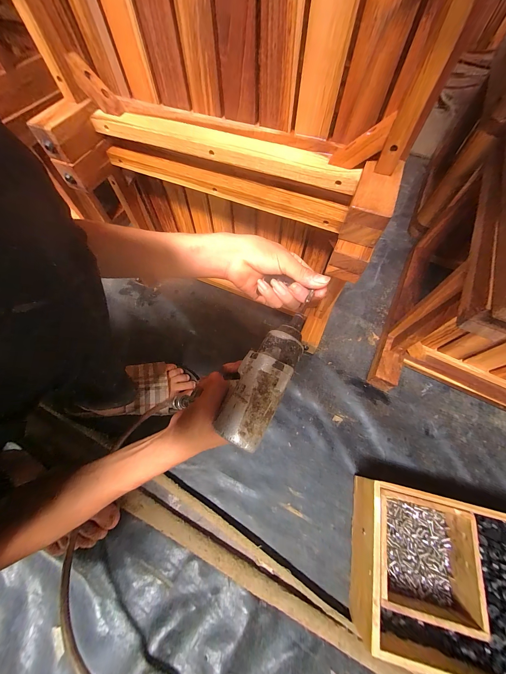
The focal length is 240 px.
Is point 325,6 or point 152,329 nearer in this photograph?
point 325,6

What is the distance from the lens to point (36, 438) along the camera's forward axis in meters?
0.450

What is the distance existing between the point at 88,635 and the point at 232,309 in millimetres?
611

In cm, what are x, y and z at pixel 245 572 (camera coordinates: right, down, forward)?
(-1.2, 37.4, 37.8)

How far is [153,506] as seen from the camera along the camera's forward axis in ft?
1.399

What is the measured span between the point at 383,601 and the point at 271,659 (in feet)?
0.619

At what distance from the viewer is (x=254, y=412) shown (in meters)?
0.217

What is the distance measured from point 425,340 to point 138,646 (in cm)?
70.9

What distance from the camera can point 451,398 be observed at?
1.644 feet

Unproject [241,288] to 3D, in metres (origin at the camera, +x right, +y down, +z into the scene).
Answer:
(-0.014, -0.062, 0.308)

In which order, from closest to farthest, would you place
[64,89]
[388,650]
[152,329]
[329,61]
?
[329,61], [388,650], [64,89], [152,329]

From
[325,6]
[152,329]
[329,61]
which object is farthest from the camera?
[152,329]

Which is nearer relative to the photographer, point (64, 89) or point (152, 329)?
point (64, 89)

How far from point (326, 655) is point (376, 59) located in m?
0.749

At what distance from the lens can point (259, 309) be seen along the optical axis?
613 millimetres

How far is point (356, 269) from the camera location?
0.989ft

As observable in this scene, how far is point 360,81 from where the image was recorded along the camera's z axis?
0.264 metres

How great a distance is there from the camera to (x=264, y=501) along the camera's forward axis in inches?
17.11

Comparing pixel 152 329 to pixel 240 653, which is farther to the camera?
pixel 152 329

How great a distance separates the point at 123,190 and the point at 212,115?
23.8cm

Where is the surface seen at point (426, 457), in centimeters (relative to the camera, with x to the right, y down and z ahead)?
(33.3, 23.1, 45.8)

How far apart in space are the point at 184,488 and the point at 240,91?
24.32 inches

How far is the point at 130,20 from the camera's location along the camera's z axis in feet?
0.961
